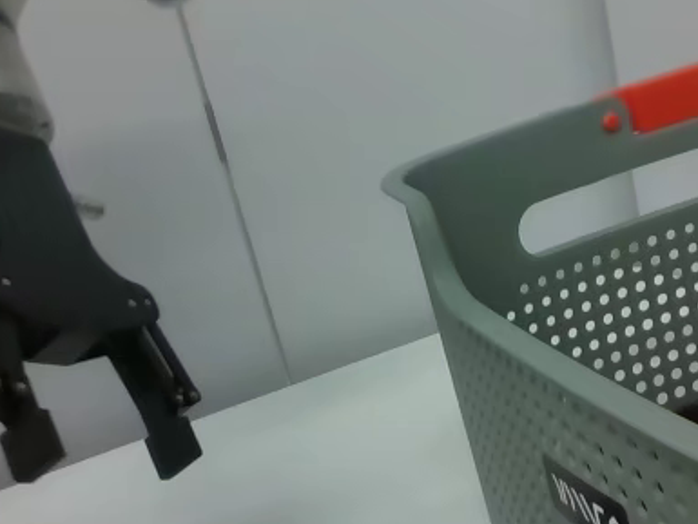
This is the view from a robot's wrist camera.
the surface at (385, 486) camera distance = 633 millimetres.
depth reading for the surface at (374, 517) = 602 millimetres.
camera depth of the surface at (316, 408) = 767 millimetres.
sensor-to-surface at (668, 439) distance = 276 millimetres.
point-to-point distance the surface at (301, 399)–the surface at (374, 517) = 198 millimetres.
